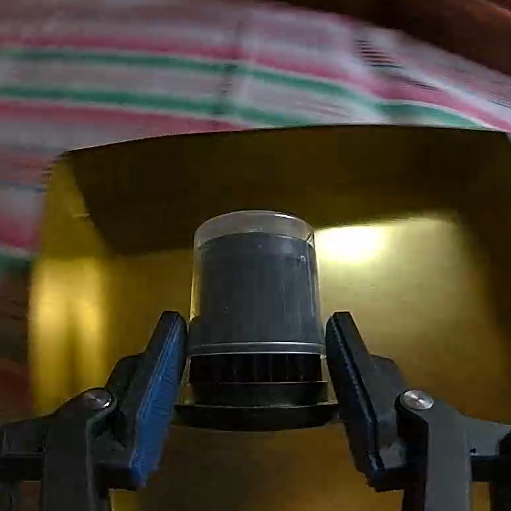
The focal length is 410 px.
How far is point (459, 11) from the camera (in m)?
0.334
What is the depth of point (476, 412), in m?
0.183
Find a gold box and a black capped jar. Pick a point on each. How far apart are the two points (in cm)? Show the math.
Gold box: at (430, 280), depth ≈ 22.3 cm
Black capped jar: at (255, 288), depth ≈ 10.9 cm
Offset across the image ≈ 10.6 cm
Depth offset = 22.3 - 10.9 = 11.4 cm
Straight-line distance = sqrt(offset across the image^2 + depth offset^2) = sqrt(10.6^2 + 11.4^2) = 15.6 cm
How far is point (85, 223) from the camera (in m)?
0.209
